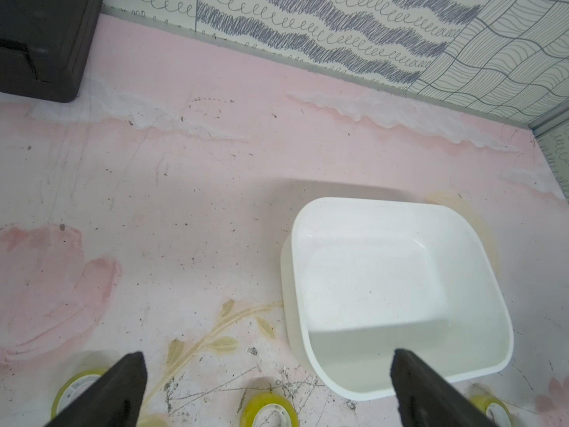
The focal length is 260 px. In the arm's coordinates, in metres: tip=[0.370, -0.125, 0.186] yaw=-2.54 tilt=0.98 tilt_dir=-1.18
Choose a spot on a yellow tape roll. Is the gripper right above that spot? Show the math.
Yellow tape roll: pixel (266, 404)
Going straight down, the gripper lands at: (215, 365)
Gap right in the picture ≈ 0.044 m
Gap up in the picture ≈ -0.028 m
Picture right, in the arm's axes = (cos(yaw), sin(yaw)) = (cos(-2.54), sin(-2.54)) = (-0.824, -0.566)
Picture up, in the arm's axes = (-sin(yaw), cos(yaw)) = (0.566, -0.824)
Move = gap right × picture right + gap up × picture up = 0.044 × (-0.824, -0.566) + (-0.028) × (0.566, -0.824) = (-0.052, -0.002) m
Goal = tip + move = (0.370, -0.125) + (-0.052, -0.002) = (0.318, -0.127) m
Length of the move = √((-0.052)² + (-0.002)²) = 0.052 m
Lined up (within 0.02 m)? 0.052 ≥ 0.02, so no
